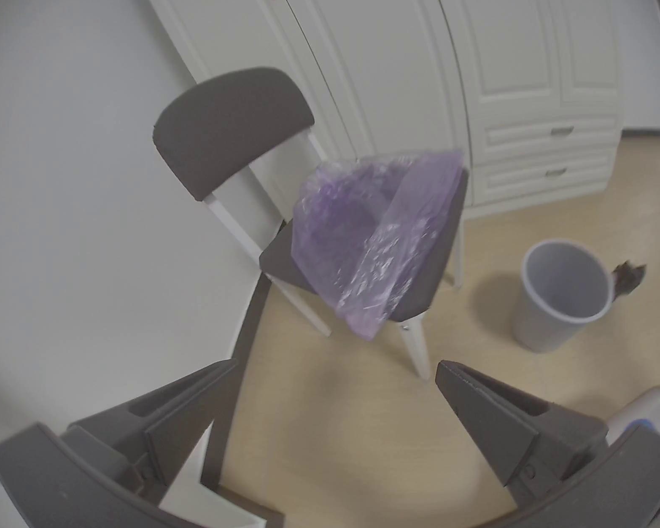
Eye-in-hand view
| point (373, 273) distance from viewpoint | 25.1cm. |
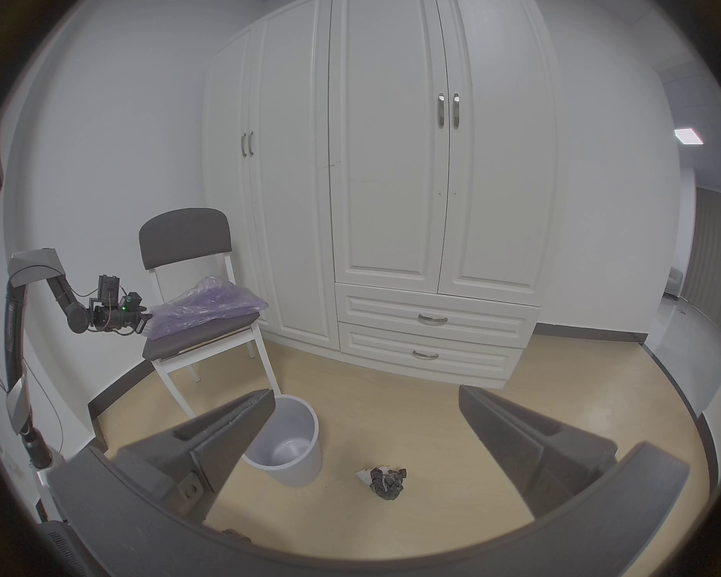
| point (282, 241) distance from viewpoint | 82.5cm. |
